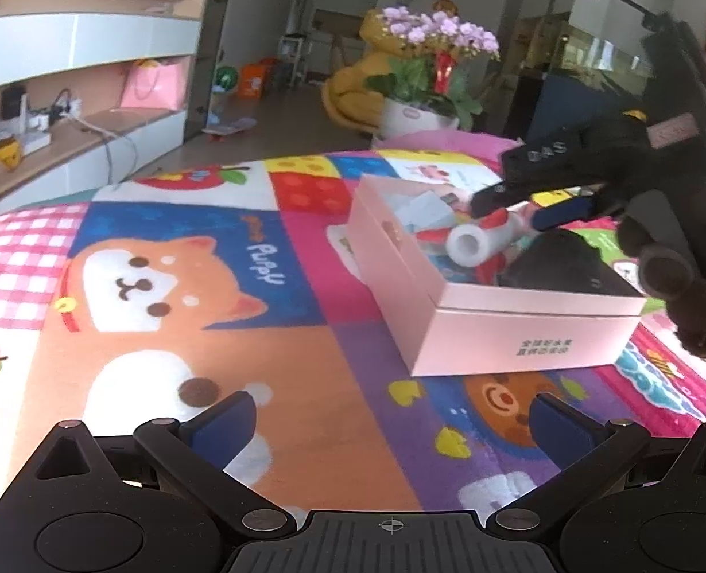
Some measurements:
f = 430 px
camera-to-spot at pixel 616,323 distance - 287 millimetres
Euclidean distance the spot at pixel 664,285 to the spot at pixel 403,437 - 164 millimetres
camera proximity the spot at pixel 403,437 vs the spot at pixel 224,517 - the spot at pixel 224,517
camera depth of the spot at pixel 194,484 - 70 millimetres
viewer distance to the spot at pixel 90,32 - 1095 millimetres
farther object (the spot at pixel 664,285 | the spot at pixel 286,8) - the spot at pixel 286,8
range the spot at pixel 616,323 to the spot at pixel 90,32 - 1664 millimetres
